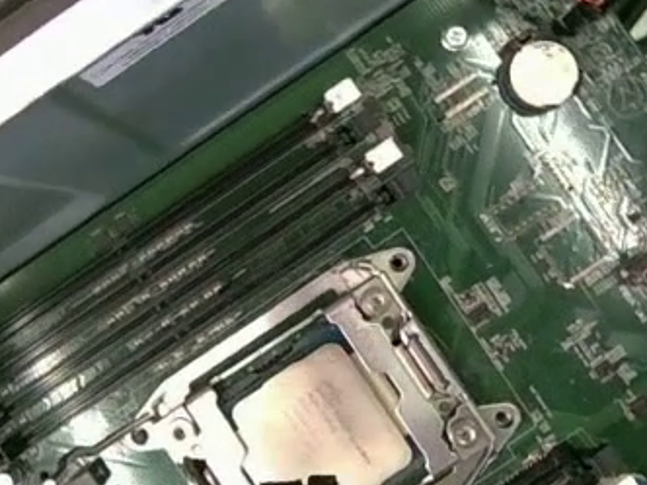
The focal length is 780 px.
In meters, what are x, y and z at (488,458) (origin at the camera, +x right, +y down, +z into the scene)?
(0.048, 0.064, 0.235)

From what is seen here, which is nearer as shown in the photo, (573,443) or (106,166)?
(106,166)

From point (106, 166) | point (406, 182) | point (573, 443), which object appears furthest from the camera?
point (573, 443)

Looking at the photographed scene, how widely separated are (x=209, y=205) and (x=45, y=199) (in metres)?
0.06

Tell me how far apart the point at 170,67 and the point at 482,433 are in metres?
0.15

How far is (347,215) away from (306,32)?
5.9cm

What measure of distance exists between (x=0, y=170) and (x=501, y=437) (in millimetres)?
164

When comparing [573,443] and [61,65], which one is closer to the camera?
[61,65]

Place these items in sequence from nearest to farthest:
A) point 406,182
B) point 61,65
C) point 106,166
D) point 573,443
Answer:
point 61,65 < point 106,166 < point 406,182 < point 573,443

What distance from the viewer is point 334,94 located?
21.5 centimetres

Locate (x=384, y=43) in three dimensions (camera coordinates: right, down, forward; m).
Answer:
(0.018, -0.060, 0.234)

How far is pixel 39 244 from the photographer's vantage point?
227mm

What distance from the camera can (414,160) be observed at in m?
0.23

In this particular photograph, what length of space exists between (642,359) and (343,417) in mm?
91

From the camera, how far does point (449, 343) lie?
23.7 centimetres

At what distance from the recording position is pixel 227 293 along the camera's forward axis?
0.759 ft

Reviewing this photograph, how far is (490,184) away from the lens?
236mm

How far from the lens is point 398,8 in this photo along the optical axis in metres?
0.23

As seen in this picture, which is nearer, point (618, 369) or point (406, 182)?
point (406, 182)

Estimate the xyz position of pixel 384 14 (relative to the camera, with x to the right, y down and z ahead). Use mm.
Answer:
(18, -68, 232)

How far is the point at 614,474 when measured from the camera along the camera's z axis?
0.745 feet

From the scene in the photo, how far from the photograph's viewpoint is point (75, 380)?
231 mm

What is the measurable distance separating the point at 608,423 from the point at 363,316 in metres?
0.08
